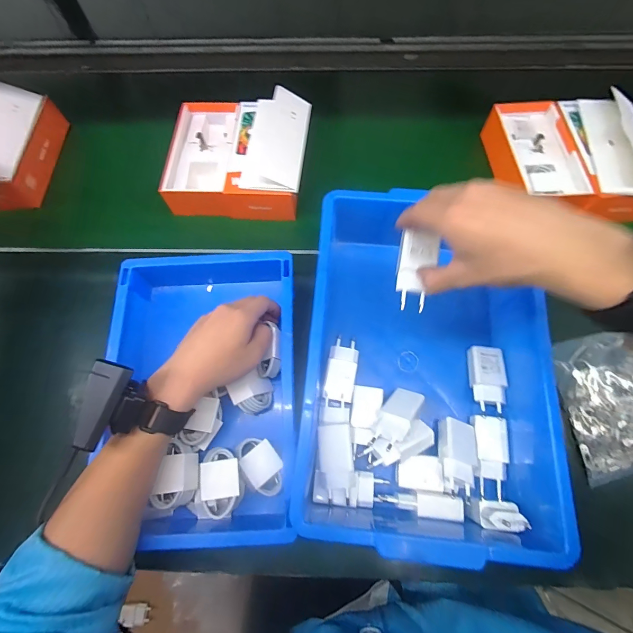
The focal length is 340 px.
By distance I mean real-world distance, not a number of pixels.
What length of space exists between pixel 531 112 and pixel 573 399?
445 mm

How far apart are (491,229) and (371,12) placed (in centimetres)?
118.1

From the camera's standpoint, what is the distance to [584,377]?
0.414m

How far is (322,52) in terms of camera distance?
69.6 cm

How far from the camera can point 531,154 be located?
504 mm

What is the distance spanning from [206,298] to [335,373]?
20.6cm

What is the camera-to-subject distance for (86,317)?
1.649 feet

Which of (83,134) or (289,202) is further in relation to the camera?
(83,134)

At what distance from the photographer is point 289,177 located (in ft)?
1.521

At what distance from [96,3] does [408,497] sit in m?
1.507

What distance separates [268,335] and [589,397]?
39.4 cm

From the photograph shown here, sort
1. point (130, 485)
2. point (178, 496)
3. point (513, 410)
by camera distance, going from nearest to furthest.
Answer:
1. point (130, 485)
2. point (178, 496)
3. point (513, 410)

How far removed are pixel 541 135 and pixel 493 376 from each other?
402 millimetres

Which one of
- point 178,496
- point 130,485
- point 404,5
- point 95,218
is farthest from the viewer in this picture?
point 404,5

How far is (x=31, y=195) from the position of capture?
52.0 cm

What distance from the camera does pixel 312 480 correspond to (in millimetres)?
358

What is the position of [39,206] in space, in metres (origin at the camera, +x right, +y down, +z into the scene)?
(-0.441, -0.176, 0.537)

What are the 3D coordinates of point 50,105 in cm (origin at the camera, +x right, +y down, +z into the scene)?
(-44.7, -35.4, 56.5)

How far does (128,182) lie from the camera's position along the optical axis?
2.088 ft

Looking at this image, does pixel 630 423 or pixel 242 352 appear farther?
pixel 630 423

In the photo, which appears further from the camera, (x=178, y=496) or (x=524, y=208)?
(x=178, y=496)

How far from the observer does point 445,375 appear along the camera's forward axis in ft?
1.382

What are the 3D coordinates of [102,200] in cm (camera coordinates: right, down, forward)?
(-38.4, -20.8, 60.5)
